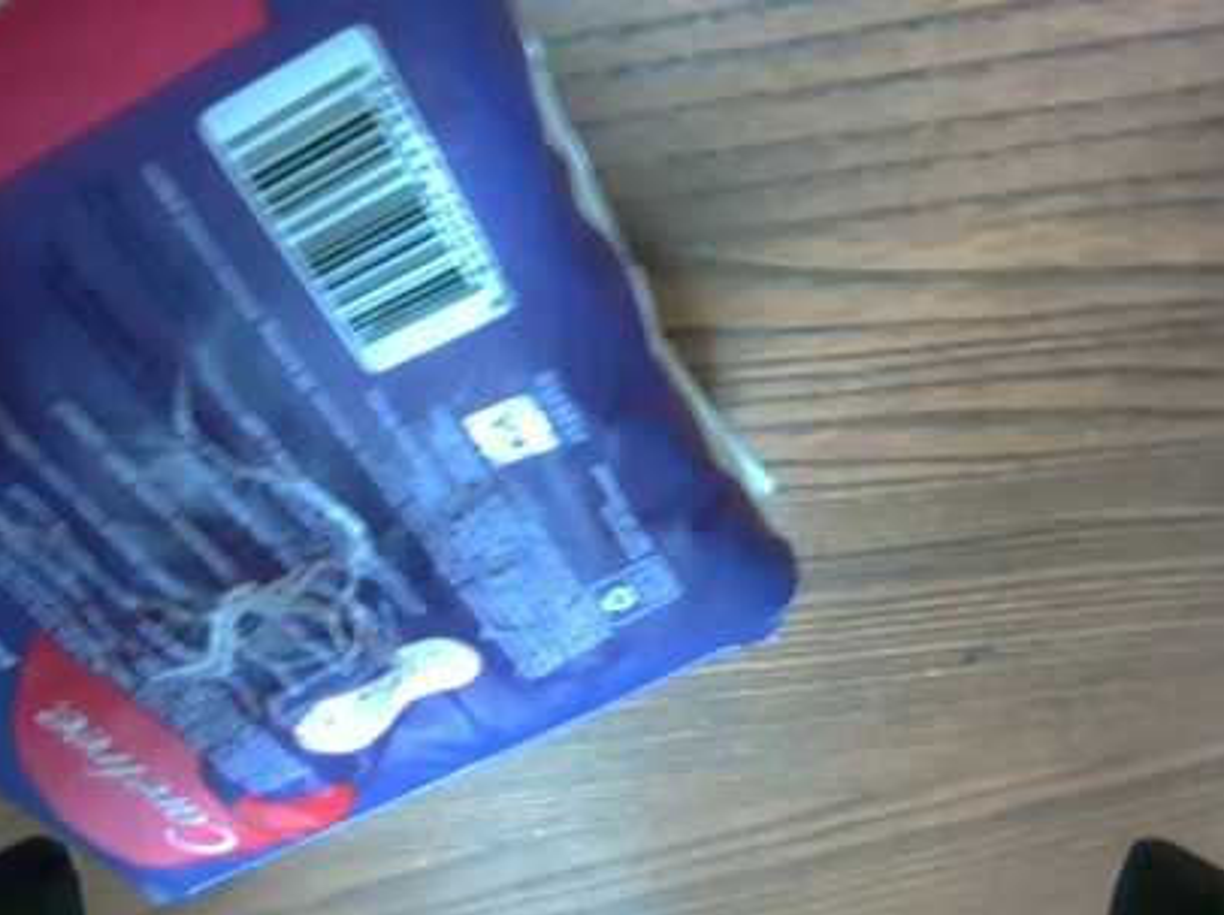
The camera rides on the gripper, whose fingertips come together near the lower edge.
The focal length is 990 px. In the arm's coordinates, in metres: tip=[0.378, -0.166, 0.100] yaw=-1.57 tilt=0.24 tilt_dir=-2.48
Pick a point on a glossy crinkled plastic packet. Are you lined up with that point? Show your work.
Glossy crinkled plastic packet: pixel (158, 418)
Where the gripper would land: (515, 578)
Gap right in the image ~ -0.040 m
Gap up in the image ~ 0.029 m
Image right, in the arm's axes = (cos(yaw), sin(yaw)) = (cos(-1.57), sin(-1.57)) = (0.001, -1.000)
Image up, in the arm's axes = (-sin(yaw), cos(yaw)) = (1.000, 0.001)
Move = gap right * image right + gap up * image up = -0.040 * (0.001, -1.000) + 0.029 * (1.000, 0.001) = (0.029, 0.040) m
New position = tip + move = (0.378, -0.166) + (0.029, 0.040) = (0.407, -0.126) m
Distance to move = sqrt(0.029**2 + 0.040**2) = 0.049 m
Lined up (within 0.02 m)? 0.049 >= 0.02, so no
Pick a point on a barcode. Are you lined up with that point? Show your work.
Barcode: pixel (318, 137)
Where the gripper would land: (515, 578)
Gap right in the image ~ -0.018 m
Gap up in the image ~ 0.058 m
Image right, in the arm's axes = (cos(yaw), sin(yaw)) = (cos(-1.57), sin(-1.57)) = (0.001, -1.000)
Image up, in the arm's axes = (-sin(yaw), cos(yaw)) = (1.000, 0.001)
Move = gap right * image right + gap up * image up = -0.018 * (0.001, -1.000) + 0.058 * (1.000, 0.001) = (0.058, 0.018) m
New position = tip + move = (0.378, -0.166) + (0.058, 0.018) = (0.436, -0.148) m
Distance to move = sqrt(0.058**2 + 0.018**2) = 0.061 m
Lined up (within 0.02 m)? 0.061 >= 0.02, so no
